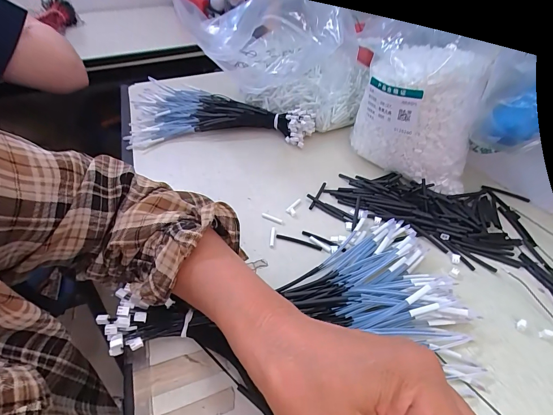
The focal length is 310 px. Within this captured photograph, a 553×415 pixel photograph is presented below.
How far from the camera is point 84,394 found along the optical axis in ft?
0.835

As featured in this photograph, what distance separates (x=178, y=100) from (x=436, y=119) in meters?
0.388

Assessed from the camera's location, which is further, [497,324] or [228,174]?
[228,174]

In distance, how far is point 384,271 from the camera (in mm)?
280

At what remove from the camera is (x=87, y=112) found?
1.092 meters

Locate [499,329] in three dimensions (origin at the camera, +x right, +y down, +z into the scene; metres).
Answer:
(0.182, 0.100, 0.257)

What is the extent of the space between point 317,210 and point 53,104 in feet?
3.804

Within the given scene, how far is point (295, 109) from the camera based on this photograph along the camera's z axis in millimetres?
466

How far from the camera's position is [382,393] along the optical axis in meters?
0.131

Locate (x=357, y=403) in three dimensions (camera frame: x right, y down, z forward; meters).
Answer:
(0.034, 0.081, 0.130)

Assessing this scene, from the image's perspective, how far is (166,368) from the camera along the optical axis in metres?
0.238

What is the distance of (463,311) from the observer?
0.251m

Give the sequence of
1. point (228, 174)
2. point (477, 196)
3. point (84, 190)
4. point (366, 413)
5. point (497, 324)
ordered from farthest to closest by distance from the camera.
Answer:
point (228, 174), point (477, 196), point (497, 324), point (84, 190), point (366, 413)

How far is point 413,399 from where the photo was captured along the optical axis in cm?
13.0

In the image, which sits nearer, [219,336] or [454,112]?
[219,336]

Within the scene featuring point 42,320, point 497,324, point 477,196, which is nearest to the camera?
point 42,320

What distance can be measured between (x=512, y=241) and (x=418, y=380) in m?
0.266

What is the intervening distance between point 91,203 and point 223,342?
14.6cm

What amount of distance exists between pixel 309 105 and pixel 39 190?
369 mm

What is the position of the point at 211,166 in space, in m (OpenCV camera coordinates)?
(-0.098, -0.062, 0.475)

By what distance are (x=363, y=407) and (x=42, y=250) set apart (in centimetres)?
22.4

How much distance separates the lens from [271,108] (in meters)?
0.510

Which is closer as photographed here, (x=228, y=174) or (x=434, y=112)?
(x=434, y=112)
